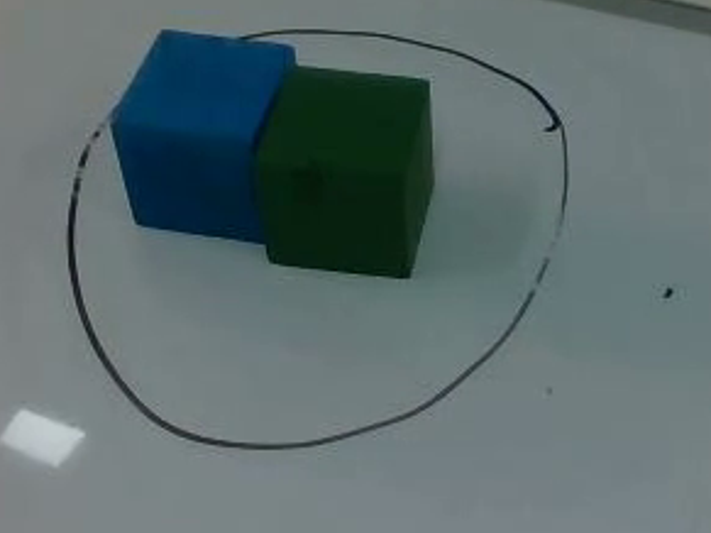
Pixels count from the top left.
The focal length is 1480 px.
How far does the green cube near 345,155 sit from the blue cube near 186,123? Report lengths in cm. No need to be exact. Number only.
6
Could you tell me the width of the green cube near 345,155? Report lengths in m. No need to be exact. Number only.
0.06
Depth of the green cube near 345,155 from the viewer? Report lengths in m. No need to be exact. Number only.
0.47
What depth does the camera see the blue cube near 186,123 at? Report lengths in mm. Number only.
485
